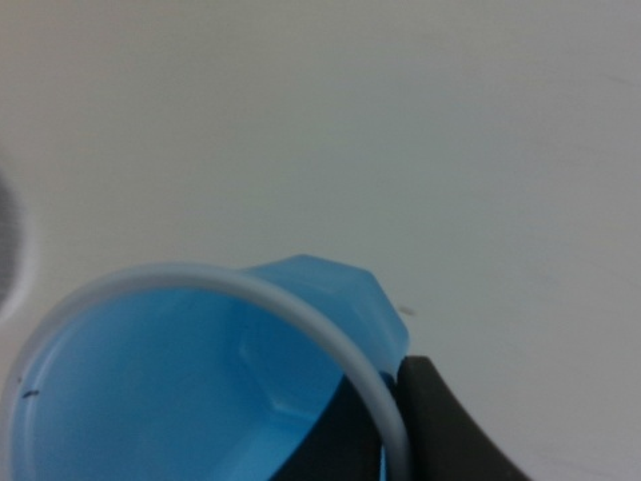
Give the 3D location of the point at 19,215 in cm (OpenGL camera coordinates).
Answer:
(-13.1, 1.1, -27.3)

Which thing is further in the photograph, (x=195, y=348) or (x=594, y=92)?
(x=594, y=92)

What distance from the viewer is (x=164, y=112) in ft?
0.887

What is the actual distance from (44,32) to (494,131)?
7.90 inches

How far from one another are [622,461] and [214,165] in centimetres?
21.7

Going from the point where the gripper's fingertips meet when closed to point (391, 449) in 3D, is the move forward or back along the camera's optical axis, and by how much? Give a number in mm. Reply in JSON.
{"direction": "back", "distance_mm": 26}

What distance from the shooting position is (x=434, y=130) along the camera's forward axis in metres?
0.257

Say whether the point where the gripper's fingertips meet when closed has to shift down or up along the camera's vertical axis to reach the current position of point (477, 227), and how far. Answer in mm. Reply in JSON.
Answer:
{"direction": "up", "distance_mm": 37}

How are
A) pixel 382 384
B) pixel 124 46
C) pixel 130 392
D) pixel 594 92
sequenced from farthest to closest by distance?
pixel 124 46 → pixel 594 92 → pixel 130 392 → pixel 382 384

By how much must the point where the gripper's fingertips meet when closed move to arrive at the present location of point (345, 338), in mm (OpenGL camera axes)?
(-6, 0, -75)

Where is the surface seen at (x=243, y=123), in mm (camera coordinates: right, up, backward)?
(-34, 51, -268)

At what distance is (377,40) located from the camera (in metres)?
0.258

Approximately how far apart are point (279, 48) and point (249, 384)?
150mm

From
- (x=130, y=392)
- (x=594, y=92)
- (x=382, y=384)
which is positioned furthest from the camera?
(x=594, y=92)

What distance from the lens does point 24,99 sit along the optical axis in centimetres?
27.7

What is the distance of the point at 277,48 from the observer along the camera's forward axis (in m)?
0.265

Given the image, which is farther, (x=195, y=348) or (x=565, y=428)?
(x=565, y=428)

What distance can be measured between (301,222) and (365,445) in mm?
186

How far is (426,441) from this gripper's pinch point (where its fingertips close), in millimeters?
33

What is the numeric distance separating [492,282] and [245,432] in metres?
0.131

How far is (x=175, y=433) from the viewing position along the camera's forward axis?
161mm

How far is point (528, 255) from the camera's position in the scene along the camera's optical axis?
25.4 cm

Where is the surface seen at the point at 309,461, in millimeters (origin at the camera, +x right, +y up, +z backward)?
(-1, -29, -79)

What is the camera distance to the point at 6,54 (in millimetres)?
277

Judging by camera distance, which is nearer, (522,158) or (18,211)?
(522,158)

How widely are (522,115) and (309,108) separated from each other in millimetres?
91

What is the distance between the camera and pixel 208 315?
180 millimetres
